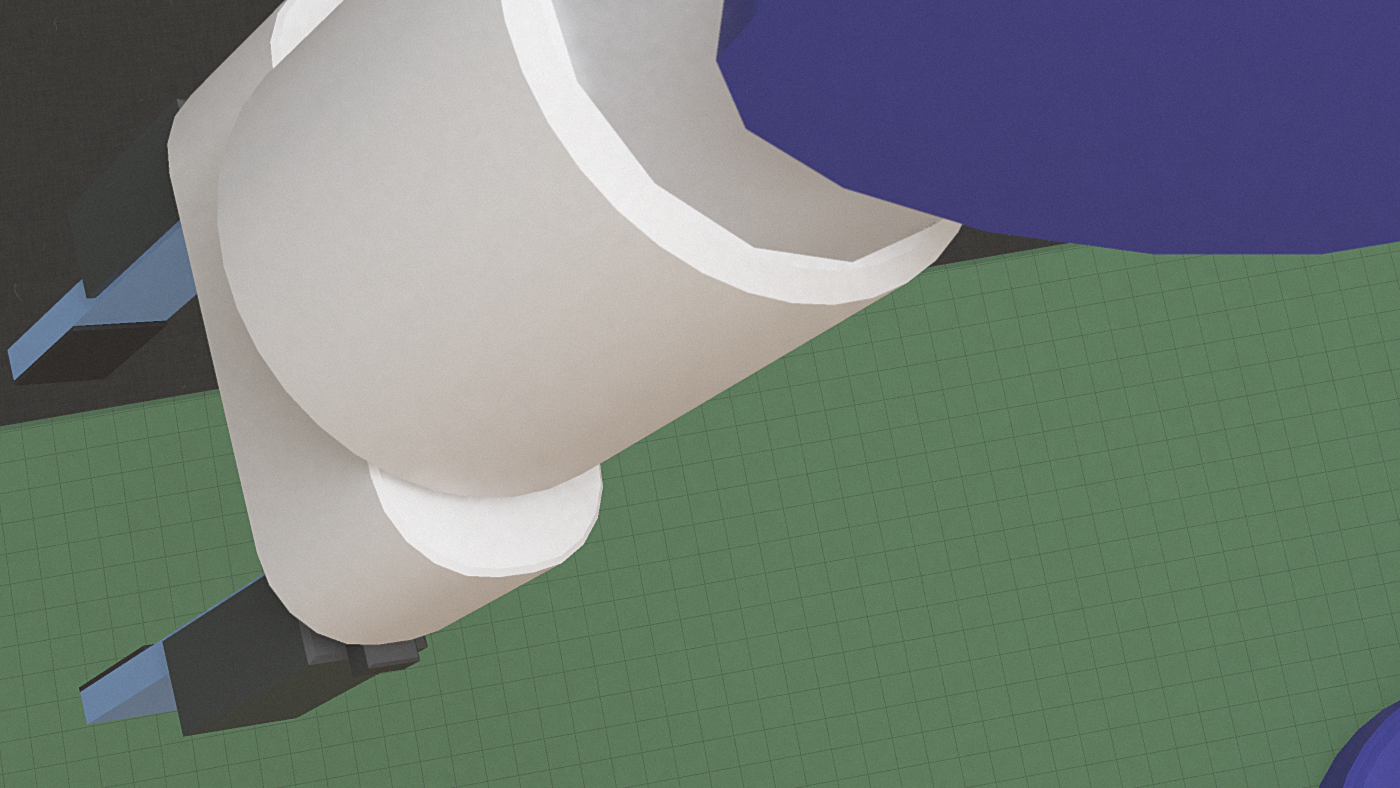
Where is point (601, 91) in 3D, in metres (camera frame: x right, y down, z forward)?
(-0.011, -0.033, 0.290)

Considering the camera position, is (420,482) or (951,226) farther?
(420,482)

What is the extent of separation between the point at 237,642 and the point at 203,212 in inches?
2.63

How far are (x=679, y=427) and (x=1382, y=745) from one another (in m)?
0.210

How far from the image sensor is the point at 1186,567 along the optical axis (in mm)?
752

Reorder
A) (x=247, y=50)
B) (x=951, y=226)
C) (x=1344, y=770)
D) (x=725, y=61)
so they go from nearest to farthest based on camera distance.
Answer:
1. (x=725, y=61)
2. (x=951, y=226)
3. (x=247, y=50)
4. (x=1344, y=770)

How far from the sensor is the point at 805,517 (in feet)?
2.464

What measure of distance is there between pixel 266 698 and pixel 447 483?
7.3cm

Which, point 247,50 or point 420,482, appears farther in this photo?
point 247,50

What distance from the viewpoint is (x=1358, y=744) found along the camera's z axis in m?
0.720

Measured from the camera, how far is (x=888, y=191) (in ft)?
0.912

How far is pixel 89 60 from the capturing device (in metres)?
1.680

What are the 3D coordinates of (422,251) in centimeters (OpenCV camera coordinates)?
(-3.3, -1.7, 31.6)

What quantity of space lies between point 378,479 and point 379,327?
0.033 m

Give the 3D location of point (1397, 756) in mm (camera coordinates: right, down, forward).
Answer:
(184, 96, 707)

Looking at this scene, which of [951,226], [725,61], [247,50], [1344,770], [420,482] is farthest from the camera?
[1344,770]

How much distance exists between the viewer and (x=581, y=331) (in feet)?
1.026

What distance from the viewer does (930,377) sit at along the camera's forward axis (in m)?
0.762

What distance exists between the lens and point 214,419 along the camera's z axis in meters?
0.750

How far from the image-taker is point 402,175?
1.027 feet

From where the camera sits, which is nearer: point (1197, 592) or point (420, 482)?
point (420, 482)

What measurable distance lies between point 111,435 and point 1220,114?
547mm

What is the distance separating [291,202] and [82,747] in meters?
0.429
